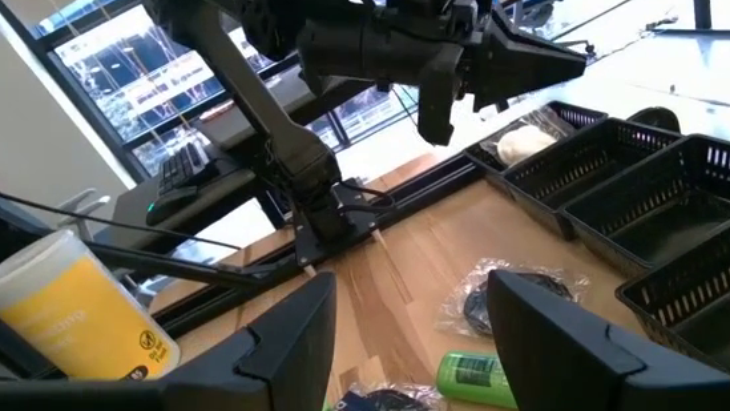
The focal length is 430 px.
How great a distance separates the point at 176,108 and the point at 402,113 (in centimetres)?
175.0

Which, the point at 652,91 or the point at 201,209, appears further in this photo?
the point at 652,91

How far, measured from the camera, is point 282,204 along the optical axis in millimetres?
974

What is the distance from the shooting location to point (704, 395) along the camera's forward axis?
0.044 metres

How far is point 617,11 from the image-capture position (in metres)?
3.381

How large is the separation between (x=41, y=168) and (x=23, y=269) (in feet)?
10.240

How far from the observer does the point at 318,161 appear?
57.1 cm

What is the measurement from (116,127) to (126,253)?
3029mm

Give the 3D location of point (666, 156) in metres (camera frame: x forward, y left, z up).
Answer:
(0.402, -0.288, 0.047)

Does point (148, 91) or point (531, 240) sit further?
point (148, 91)

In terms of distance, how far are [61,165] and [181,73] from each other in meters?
1.019

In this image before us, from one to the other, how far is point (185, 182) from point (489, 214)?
0.730 m

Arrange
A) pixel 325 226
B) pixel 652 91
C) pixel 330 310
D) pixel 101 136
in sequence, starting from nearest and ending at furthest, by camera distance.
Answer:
pixel 330 310
pixel 325 226
pixel 652 91
pixel 101 136

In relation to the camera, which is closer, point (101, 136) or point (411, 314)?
point (411, 314)

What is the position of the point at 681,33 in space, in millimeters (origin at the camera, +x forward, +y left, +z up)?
(2732, -2051, 1114)

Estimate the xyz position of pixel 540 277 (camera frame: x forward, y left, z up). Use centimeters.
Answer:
(40.5, -16.7, -6.8)

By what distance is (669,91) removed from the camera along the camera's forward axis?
2231 mm

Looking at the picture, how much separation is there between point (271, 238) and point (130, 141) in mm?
2932

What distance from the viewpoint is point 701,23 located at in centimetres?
264.3

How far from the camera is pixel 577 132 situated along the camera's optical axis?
1.654ft

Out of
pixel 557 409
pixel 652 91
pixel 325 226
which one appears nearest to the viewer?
pixel 557 409

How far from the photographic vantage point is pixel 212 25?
20.71 inches

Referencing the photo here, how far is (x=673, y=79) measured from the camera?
2.317 metres
